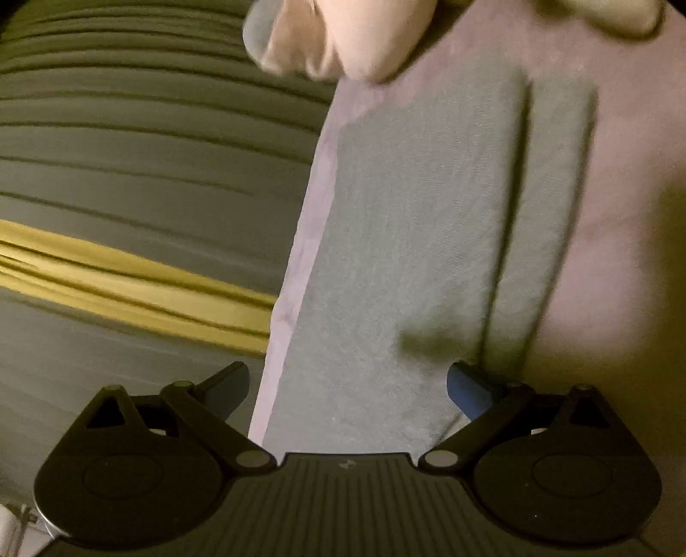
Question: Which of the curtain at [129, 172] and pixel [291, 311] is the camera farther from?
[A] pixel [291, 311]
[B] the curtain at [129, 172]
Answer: [B] the curtain at [129, 172]

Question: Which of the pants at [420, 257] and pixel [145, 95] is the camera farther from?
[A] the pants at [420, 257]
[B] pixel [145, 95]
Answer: [B] pixel [145, 95]

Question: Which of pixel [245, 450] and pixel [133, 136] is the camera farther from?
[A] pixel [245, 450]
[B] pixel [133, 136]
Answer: [B] pixel [133, 136]

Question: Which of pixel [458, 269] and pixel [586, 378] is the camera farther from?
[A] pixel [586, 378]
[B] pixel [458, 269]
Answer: [B] pixel [458, 269]

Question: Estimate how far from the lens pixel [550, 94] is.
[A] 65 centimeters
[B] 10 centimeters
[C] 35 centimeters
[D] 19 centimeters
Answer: [B] 10 centimeters

